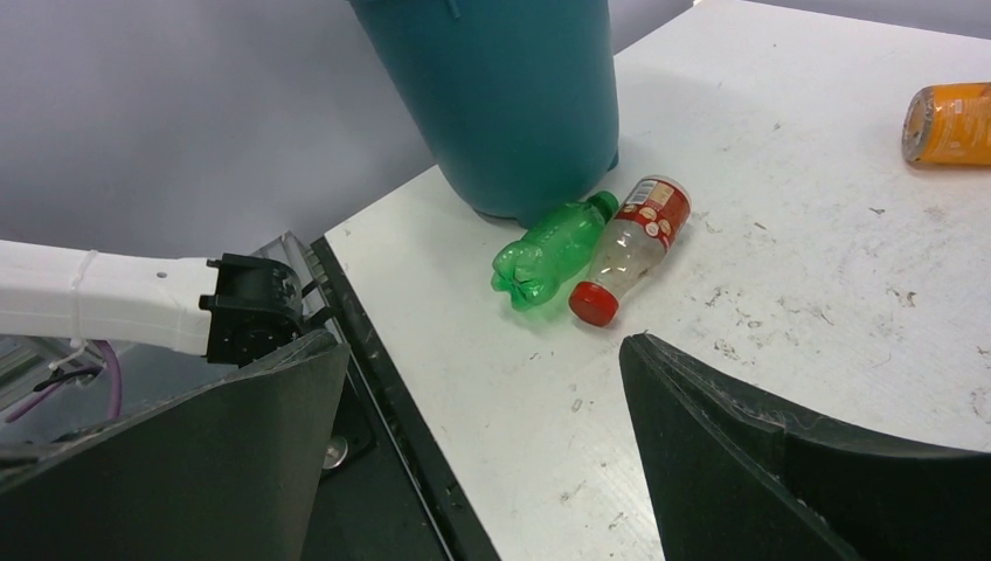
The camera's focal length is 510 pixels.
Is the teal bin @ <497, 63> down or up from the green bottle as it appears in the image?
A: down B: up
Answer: B: up
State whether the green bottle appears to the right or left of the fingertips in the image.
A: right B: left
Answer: A: right
